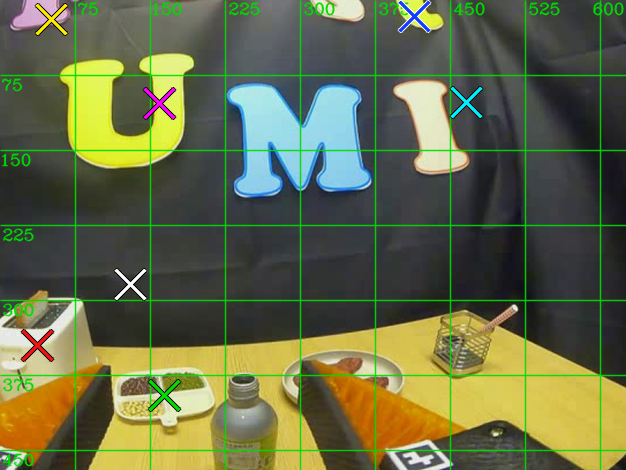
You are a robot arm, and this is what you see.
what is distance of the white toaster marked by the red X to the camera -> Approximately 36.7cm.
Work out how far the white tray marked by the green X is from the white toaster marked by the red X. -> Approximately 20.4cm.
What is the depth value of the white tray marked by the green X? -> Approximately 47.9cm.
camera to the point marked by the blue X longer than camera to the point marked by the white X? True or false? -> True.
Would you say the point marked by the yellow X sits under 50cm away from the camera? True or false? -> False.
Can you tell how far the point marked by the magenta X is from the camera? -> Approximately 74.7cm.
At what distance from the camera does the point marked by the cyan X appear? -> Approximately 108.1cm.
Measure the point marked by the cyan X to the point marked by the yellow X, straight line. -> Approximately 123.1cm.
